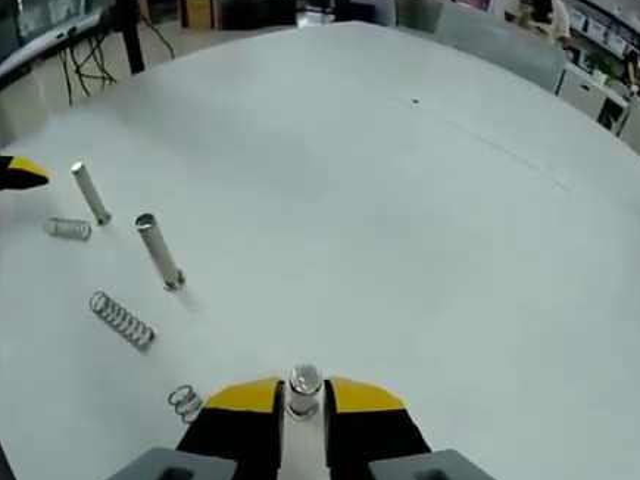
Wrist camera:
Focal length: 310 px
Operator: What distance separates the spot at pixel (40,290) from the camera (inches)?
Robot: 6.6 in
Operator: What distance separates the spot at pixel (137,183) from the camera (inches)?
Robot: 10.1 in
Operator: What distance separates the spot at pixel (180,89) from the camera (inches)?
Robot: 16.6 in
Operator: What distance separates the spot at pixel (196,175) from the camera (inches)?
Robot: 10.5 in
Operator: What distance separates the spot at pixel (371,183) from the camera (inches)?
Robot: 10.7 in
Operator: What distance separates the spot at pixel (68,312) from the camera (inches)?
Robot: 6.3 in
